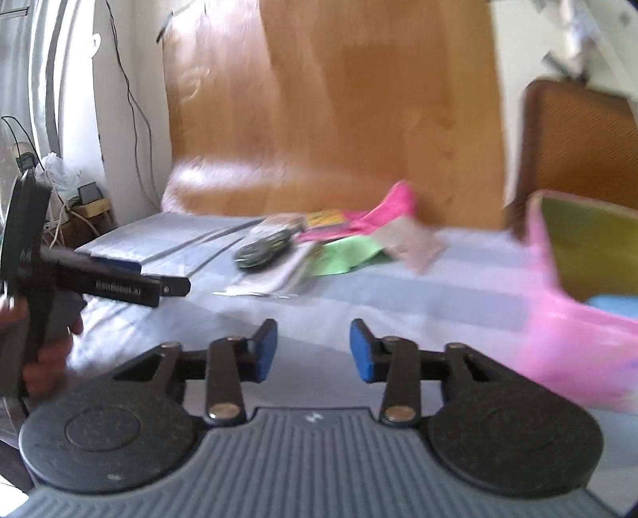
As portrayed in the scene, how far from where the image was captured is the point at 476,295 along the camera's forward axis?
0.843 ft

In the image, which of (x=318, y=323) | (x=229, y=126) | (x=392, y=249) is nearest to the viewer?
(x=318, y=323)

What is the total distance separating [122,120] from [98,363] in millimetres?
760

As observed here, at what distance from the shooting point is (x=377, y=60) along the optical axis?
0.413 m

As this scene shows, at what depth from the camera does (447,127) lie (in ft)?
1.380

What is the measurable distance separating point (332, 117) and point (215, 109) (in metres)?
0.287

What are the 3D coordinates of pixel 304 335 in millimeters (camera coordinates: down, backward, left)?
(64, -239, 5)

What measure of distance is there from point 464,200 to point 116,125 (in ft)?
2.927

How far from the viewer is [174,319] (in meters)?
0.273

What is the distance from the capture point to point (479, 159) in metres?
0.418

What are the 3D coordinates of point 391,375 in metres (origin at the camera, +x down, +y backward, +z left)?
(0.031, -0.073, -0.021)

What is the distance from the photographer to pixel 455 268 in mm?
308

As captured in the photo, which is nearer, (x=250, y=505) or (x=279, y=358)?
(x=250, y=505)

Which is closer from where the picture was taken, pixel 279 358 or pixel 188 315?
pixel 279 358

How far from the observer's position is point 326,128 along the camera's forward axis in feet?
1.679

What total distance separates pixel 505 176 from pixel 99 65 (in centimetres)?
103.1

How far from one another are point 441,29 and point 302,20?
0.246 m

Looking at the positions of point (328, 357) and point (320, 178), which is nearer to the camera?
point (328, 357)

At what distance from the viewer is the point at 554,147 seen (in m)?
0.325

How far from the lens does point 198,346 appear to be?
236mm

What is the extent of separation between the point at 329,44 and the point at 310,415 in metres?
0.552

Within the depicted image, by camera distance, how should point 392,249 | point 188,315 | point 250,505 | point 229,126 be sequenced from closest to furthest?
point 250,505 < point 188,315 < point 392,249 < point 229,126

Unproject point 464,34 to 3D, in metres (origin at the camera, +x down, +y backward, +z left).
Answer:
(-0.357, -0.326, -0.245)
